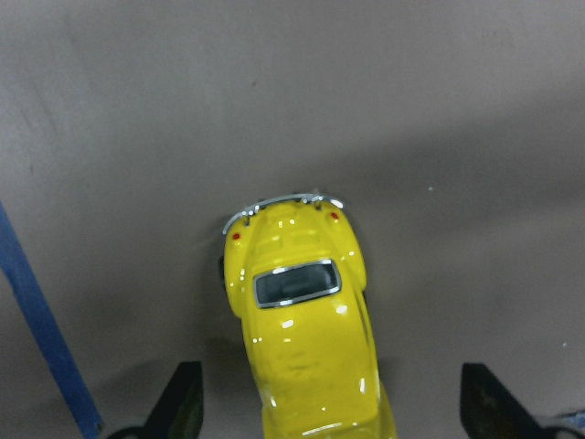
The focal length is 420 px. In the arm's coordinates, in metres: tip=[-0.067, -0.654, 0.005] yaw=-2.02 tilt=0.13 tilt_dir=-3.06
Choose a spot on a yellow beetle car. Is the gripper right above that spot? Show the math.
Yellow beetle car: at (295, 270)
Spot straight below the gripper: (327, 372)
Offset right in the image ≈ -0.013 m
Offset up in the image ≈ 0.048 m
Image right, in the arm's axes = (cos(yaw), sin(yaw)) = (cos(-2.02), sin(-2.02)) = (-0.434, -0.901)
Image up, in the arm's axes = (-sin(yaw), cos(yaw)) = (0.901, -0.434)
Move = offset right × image right + offset up × image up = -0.013 × (-0.434, -0.901) + 0.048 × (0.901, -0.434) = (0.049, -0.009) m
Goal = tip + move = (-0.067, -0.654) + (0.049, -0.009) = (-0.018, -0.663) m
Distance to move = √(0.049² + (-0.009)²) = 0.050 m
Lined up (within 0.02 m)? 0.050 ≥ 0.02, so no
